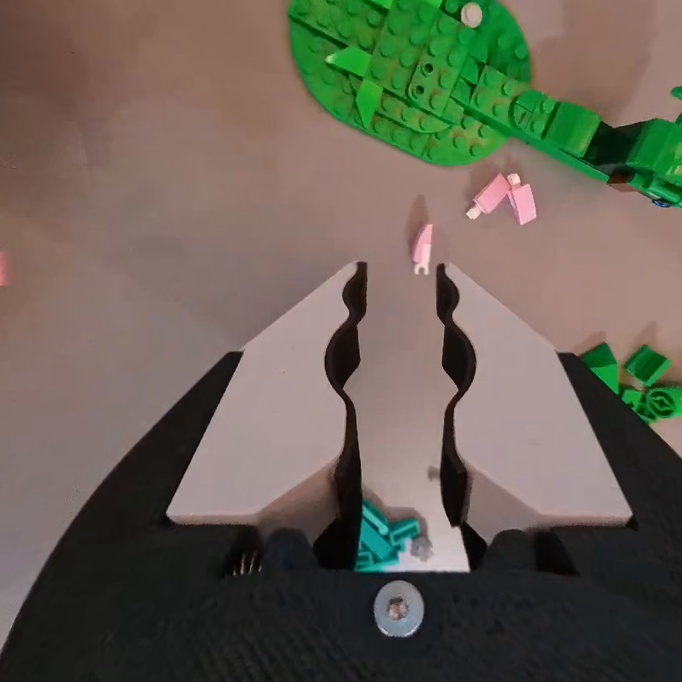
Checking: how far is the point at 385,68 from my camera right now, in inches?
5.9 inches
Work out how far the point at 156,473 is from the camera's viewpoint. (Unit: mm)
77 millimeters
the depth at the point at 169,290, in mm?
192 millimeters
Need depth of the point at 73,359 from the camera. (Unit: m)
0.203 meters
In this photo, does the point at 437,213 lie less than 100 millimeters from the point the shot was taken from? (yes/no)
No
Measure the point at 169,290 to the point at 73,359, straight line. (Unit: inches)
2.0 inches
